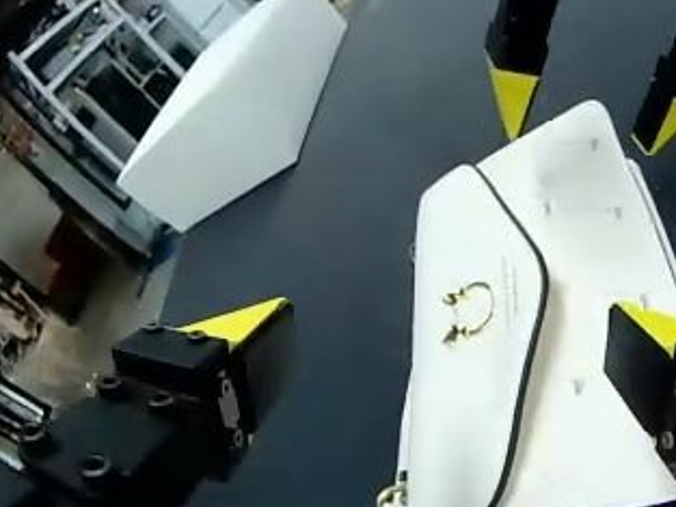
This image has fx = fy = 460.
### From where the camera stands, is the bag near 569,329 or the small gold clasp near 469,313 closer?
The bag

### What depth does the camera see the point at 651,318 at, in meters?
0.088 m

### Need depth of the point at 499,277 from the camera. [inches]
8.0 in

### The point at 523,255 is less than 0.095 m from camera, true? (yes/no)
No

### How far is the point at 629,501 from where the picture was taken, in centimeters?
11.7 cm

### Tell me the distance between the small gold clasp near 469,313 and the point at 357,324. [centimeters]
14.8 cm

